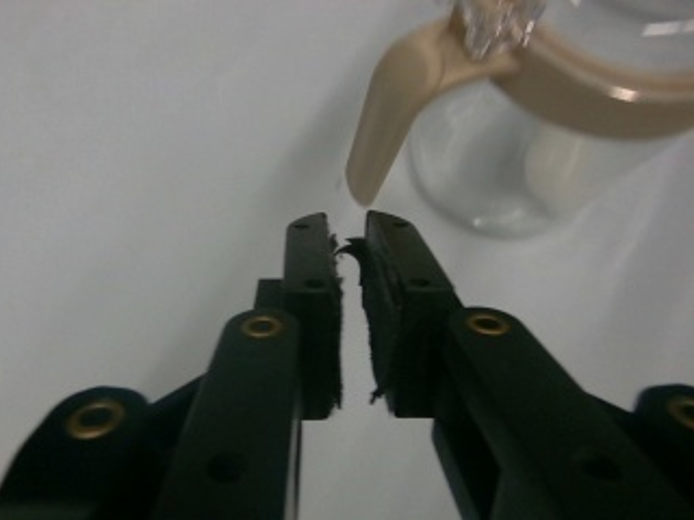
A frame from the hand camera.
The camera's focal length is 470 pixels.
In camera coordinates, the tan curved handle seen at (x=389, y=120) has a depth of 12.4 cm.
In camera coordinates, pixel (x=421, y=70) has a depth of 11.4 cm.
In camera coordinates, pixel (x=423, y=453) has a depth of 17.2 cm.
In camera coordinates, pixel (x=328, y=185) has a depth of 20.0 cm.
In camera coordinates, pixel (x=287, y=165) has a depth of 20.1 cm.
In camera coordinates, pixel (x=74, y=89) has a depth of 20.4 cm.
